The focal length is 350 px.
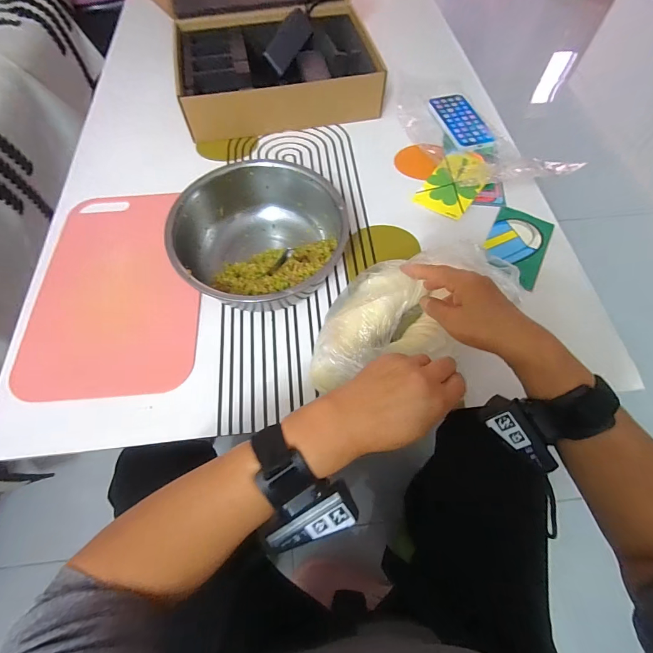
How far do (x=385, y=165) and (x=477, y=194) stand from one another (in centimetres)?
16.7

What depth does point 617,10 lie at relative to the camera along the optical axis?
1254 mm

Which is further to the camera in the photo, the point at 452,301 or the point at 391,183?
the point at 391,183

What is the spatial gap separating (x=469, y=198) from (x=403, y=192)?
0.104 m

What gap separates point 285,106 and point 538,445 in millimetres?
676

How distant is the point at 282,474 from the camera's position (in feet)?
0.804

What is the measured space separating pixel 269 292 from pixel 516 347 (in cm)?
26.9

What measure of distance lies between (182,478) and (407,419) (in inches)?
6.76

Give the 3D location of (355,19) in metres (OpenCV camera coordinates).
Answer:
(0.057, -0.595, 0.675)

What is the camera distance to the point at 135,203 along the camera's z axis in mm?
595

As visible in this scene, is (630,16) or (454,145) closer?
(454,145)

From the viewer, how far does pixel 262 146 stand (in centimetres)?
62.7

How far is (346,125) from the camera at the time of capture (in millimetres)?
668

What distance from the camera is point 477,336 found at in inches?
11.85

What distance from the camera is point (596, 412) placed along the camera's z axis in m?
0.264

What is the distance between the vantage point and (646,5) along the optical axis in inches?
45.64

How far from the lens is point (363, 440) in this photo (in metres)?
0.260

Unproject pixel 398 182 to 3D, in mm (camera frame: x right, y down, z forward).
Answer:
(124, -247, 594)

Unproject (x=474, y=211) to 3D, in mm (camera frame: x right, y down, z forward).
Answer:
(233, -181, 547)

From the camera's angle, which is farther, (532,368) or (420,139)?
(420,139)

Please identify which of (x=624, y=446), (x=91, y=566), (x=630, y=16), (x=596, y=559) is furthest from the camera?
(x=630, y=16)

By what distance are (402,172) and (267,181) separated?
0.257m

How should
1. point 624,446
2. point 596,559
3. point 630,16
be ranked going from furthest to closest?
point 630,16 → point 596,559 → point 624,446
